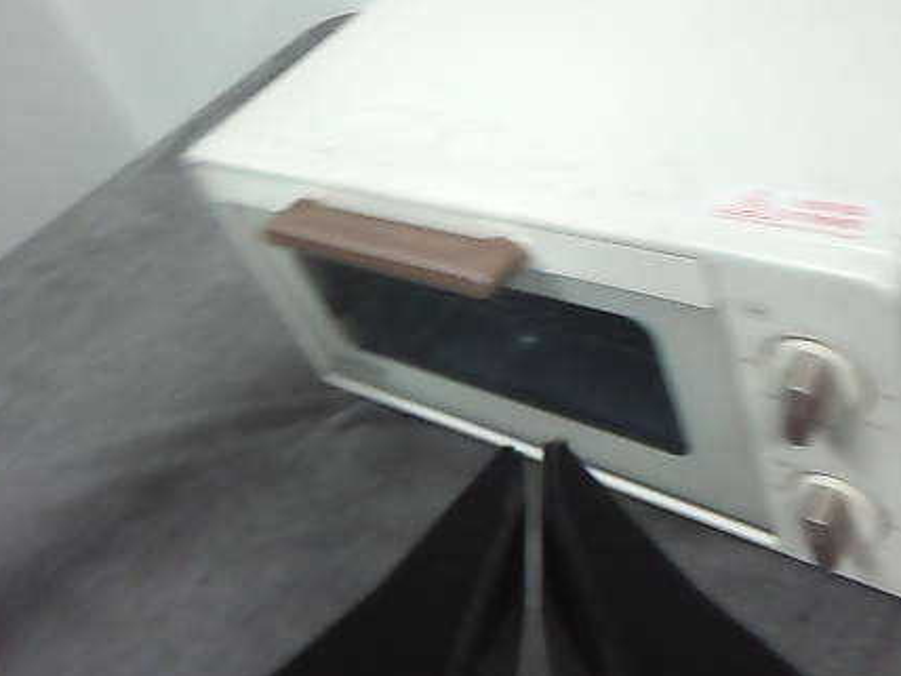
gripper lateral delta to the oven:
Right by 0.045 m.
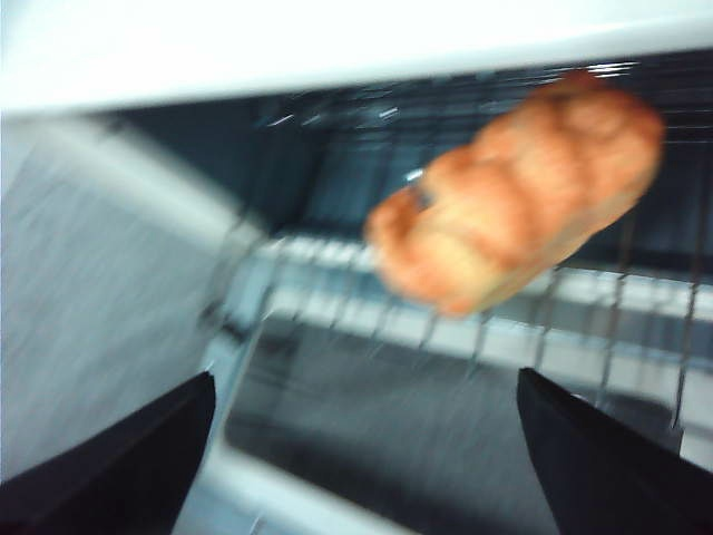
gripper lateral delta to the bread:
Right by 0.051 m.
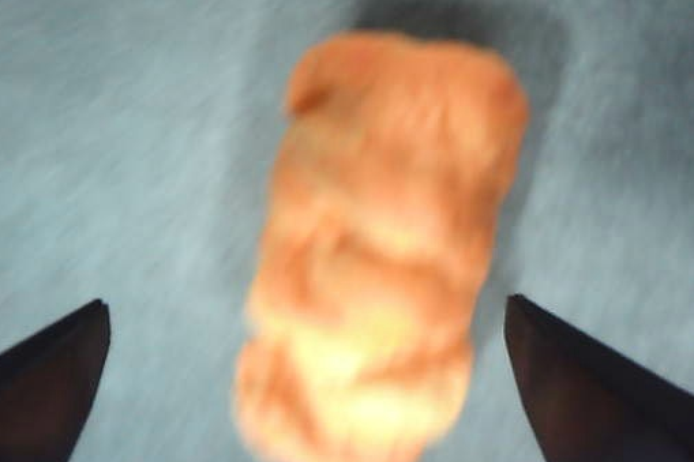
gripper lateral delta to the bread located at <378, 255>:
Right by 0.014 m.
